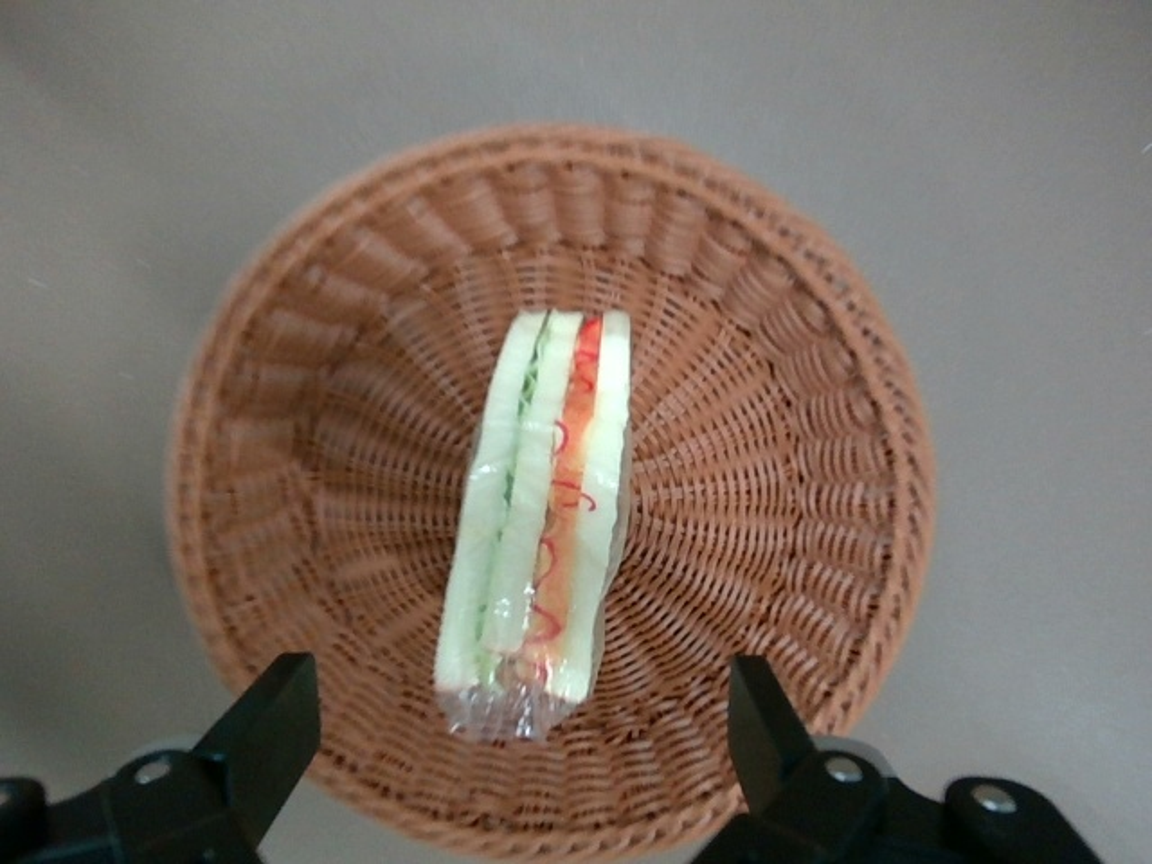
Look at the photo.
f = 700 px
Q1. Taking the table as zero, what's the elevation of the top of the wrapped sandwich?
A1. Its top is 135 mm up.

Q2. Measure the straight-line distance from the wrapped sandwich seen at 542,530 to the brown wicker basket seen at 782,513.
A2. Straight line: 145 mm.

